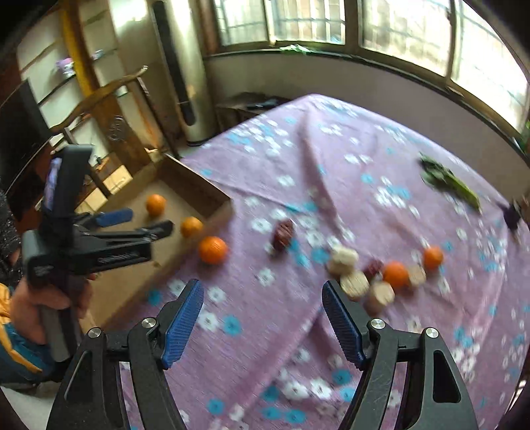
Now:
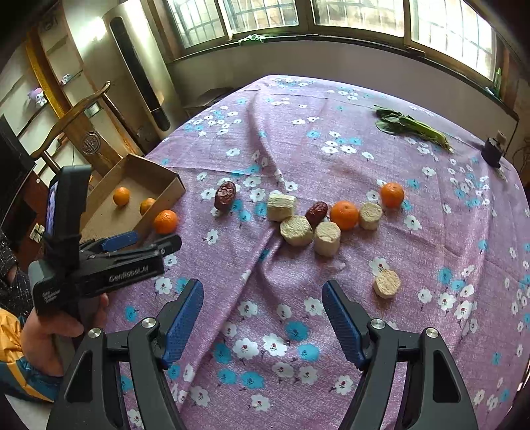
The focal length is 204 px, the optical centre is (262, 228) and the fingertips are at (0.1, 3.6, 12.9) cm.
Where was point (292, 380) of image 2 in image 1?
[331, 417]
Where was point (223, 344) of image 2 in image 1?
[272, 385]
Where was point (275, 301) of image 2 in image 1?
[328, 351]
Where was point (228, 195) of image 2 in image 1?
[288, 236]
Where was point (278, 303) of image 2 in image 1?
[331, 354]
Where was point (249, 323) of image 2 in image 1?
[299, 368]
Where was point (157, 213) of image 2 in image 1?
[203, 238]
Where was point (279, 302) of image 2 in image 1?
[332, 353]
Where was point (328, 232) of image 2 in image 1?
[384, 295]
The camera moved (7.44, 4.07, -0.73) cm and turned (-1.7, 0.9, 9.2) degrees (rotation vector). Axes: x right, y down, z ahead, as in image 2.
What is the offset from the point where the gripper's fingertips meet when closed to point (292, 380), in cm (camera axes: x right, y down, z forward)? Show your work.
Same point in image 1: (331, 417)
Lens distortion: too large to triangulate
Depth by eye ≈ 15.1 cm
Right of the camera ≈ 2.9 cm
Down from the camera ≈ 14.4 cm
From the fingertips = (right, down, depth) - fingertips = (2.9, 14.4, 15.1) - (0.1, 3.6, 12.9) = (2.8, 10.8, 2.2) cm
Between the fingers? no
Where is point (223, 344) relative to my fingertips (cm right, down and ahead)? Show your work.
Same point in image 1: (272, 385)
Lens distortion: too large to triangulate
Depth by eye ≈ 18.1 cm
Right of the camera ≈ -3.9 cm
Down from the camera ≈ 11.8 cm
From the fingertips = (right, down, depth) - fingertips = (-3.9, 11.8, 18.1) - (0.1, 3.6, 12.9) = (-4.0, 8.2, 5.2) cm
Between the fingers? no
